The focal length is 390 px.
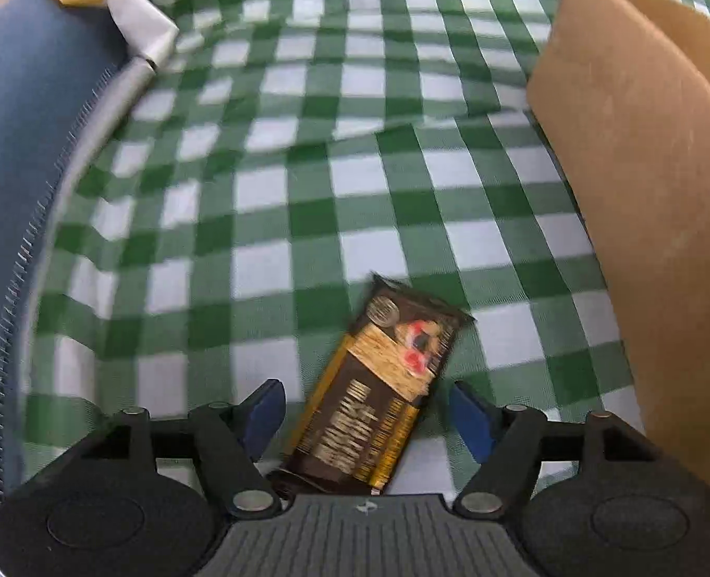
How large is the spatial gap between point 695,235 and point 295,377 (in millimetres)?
202

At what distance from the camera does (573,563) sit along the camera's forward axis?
39 mm

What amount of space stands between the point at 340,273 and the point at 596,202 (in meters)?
0.163

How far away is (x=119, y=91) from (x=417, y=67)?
9.77 inches

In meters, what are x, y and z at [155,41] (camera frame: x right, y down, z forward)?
(-0.173, -0.210, 0.249)

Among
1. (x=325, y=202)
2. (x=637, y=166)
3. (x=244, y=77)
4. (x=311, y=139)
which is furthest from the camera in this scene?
(x=244, y=77)

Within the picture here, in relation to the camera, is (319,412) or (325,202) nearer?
(319,412)

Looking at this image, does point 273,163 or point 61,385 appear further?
point 273,163

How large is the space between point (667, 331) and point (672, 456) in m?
0.067

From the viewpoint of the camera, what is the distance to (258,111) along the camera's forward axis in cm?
26.7

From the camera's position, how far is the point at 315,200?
0.234 m

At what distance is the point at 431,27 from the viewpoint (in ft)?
1.042

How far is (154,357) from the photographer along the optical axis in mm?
190

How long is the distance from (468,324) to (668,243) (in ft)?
0.374

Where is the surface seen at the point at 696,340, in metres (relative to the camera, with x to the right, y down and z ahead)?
(0.156, 0.023, 0.124)

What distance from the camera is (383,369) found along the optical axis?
0.165 metres

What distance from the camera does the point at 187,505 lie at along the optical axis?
55 millimetres

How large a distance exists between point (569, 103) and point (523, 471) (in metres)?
0.243

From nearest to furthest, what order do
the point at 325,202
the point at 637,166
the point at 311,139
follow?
the point at 637,166 → the point at 325,202 → the point at 311,139

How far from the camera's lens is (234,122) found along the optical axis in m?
0.264

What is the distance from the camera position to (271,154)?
25.1cm

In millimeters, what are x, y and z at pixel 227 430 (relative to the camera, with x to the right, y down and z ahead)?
(-31, 34, 85)

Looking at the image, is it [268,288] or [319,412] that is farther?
[268,288]
